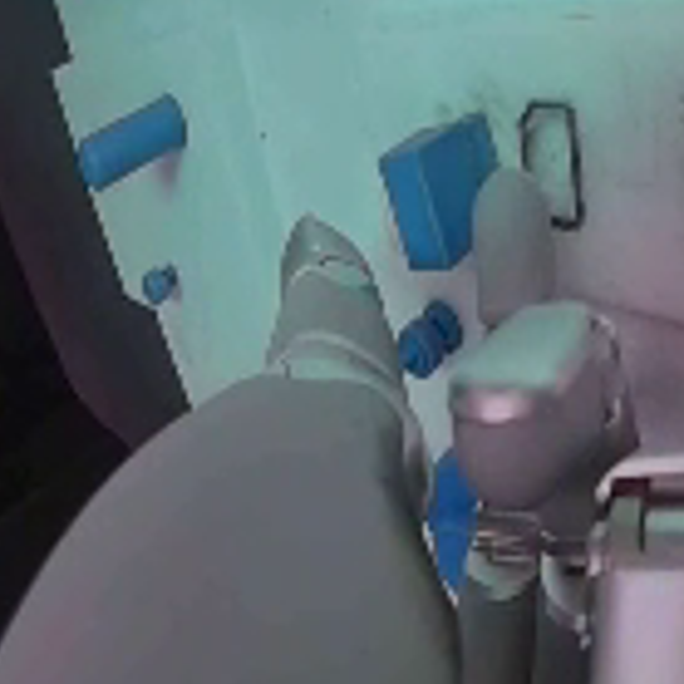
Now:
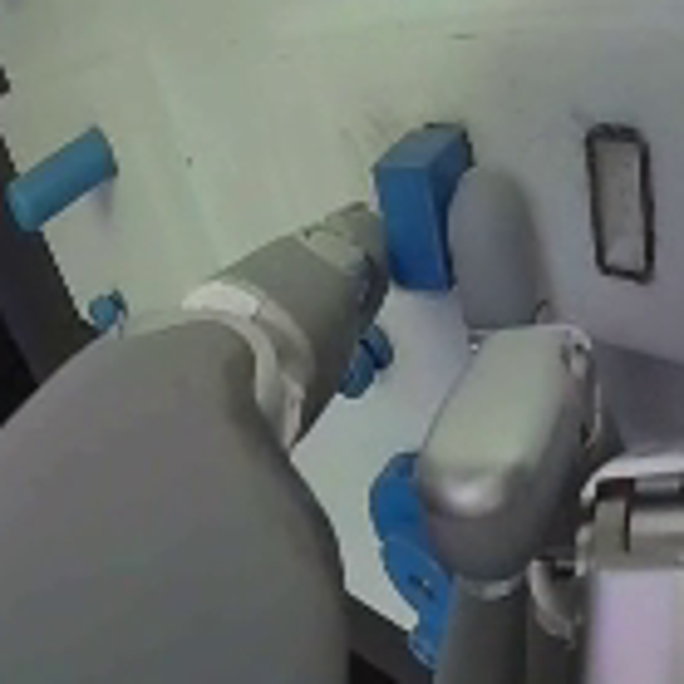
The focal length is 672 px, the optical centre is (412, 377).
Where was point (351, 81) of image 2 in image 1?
[456, 56]
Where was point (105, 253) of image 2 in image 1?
[166, 225]
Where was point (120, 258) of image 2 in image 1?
[182, 231]
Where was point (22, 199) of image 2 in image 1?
[86, 161]
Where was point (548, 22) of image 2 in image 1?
[664, 8]
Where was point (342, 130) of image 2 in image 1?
[439, 105]
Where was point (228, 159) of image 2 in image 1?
[308, 135]
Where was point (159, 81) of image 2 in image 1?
[241, 52]
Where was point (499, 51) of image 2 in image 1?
[614, 33]
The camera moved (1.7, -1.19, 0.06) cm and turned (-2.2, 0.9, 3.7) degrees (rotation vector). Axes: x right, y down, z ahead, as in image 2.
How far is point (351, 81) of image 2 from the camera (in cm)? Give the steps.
In image 1: (456, 56)
Lens distortion: too large to triangulate
Depth: about 14.2 cm
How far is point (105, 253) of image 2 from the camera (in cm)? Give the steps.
In image 1: (166, 225)
Lens distortion: too large to triangulate
Depth: about 27.4 cm
